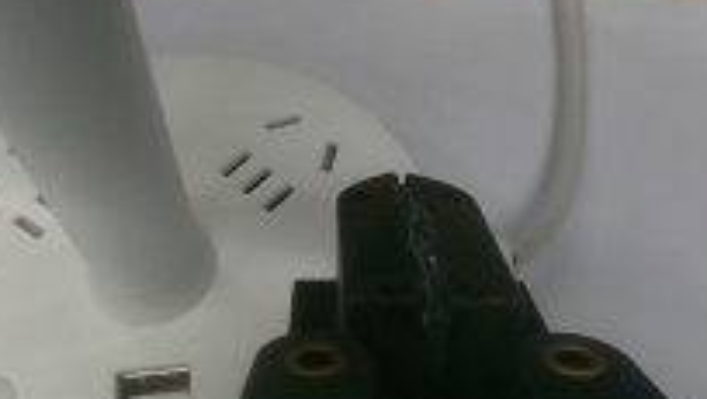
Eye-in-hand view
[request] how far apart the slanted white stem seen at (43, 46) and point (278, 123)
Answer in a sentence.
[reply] The slanted white stem seen at (43, 46) and point (278, 123) sit about 3.2 inches from each other.
